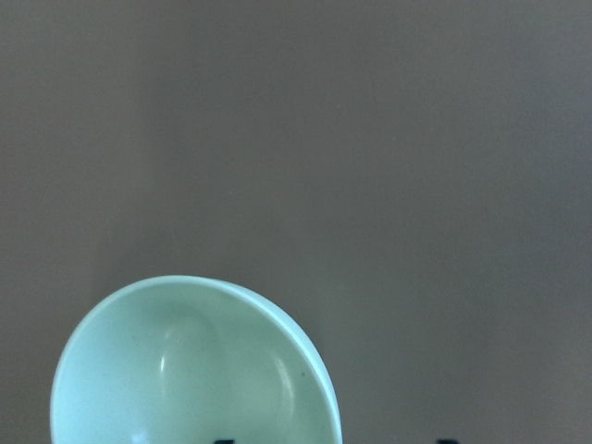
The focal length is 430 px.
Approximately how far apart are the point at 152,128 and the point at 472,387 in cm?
21.0

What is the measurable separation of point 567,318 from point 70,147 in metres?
0.274

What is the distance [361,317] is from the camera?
0.211 m

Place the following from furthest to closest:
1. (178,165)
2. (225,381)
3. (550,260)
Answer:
1. (178,165)
2. (225,381)
3. (550,260)

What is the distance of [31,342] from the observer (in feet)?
0.858

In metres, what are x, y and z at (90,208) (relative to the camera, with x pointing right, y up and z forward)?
(-0.120, 0.007, 0.249)

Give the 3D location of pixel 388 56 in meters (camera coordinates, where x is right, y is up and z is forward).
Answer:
(0.043, 0.078, 0.205)

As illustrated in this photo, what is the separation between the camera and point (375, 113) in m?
0.207

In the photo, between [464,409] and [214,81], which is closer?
[464,409]

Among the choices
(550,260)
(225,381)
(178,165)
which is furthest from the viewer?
(178,165)

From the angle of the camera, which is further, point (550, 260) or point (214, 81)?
point (214, 81)

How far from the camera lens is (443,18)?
0.198 m

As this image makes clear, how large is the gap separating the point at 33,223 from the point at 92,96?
85mm

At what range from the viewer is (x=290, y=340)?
0.197 m

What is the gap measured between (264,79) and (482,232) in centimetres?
13.1

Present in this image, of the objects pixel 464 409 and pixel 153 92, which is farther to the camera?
pixel 153 92

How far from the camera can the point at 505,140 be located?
19.3cm

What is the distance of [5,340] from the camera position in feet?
0.875

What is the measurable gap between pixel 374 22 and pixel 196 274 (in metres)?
0.157

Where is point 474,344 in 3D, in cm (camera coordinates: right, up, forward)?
(8.2, -5.7, 19.8)

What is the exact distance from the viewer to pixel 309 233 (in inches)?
8.52

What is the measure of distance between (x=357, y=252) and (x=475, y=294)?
5.7cm

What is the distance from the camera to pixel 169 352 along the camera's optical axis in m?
0.211
